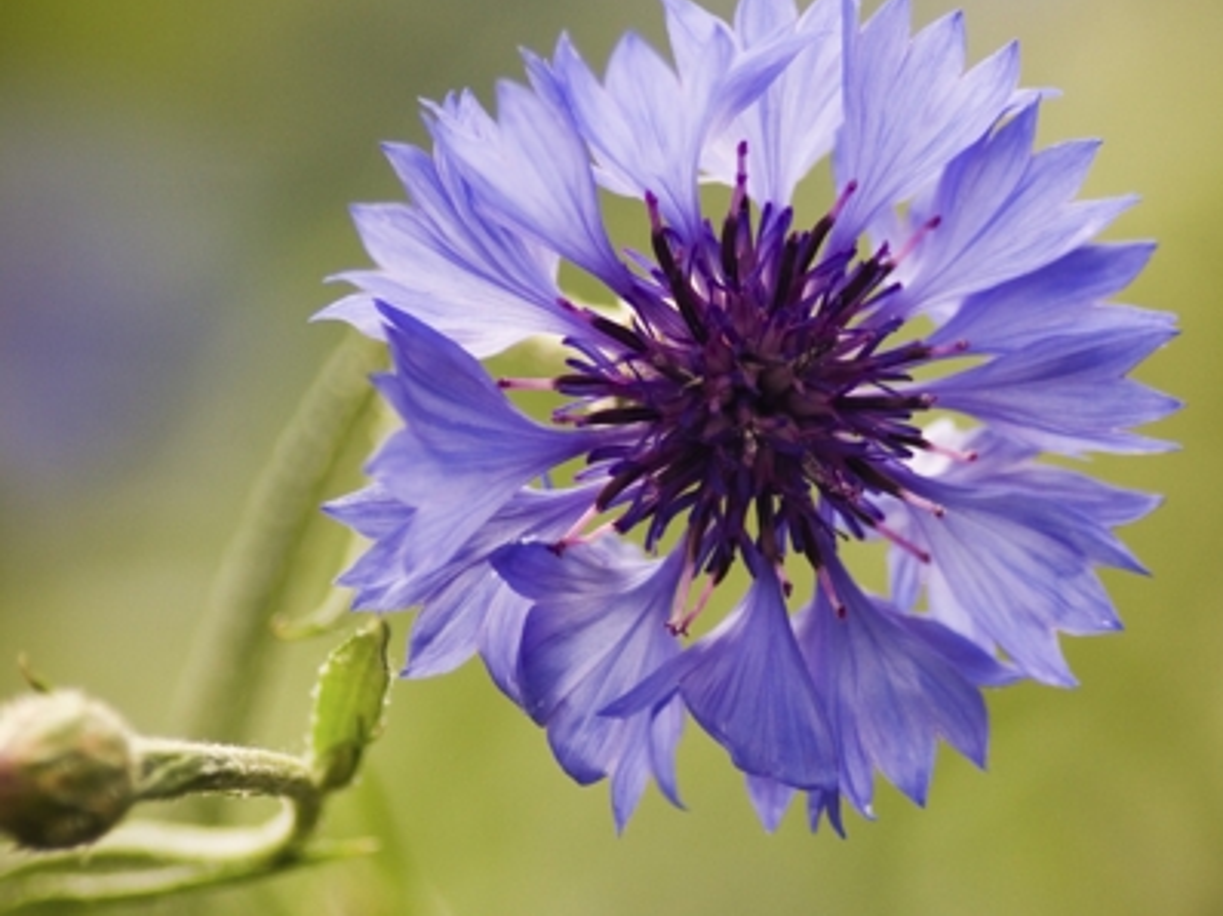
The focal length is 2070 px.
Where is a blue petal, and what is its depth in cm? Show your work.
Position in the image: (597, 659)
Endpoints: (573, 548), (622, 825)
Apparent size = sqrt((622 - 573)**2 + (825 - 548)**2) = 281 px
Physical size ~ 1.3 cm
Distance from the camera = focal length * physical size / apparent size = 2070 * 1.3 / 281 = 9.6 cm
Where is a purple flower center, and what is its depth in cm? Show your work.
Position in the image: (751, 388)
Endpoints: (717, 582), (745, 146)
Apparent size = sqrt((745 - 717)**2 + (582 - 146)**2) = 437 px
Physical size ~ 2.1 cm
Distance from the camera = focal length * physical size / apparent size = 2070 * 2.1 / 437 = 9.9 cm
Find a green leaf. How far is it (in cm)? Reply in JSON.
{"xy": [348, 705], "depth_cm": 9.2}
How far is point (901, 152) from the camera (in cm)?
9.7
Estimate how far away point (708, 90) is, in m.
0.091
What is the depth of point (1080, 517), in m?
0.098
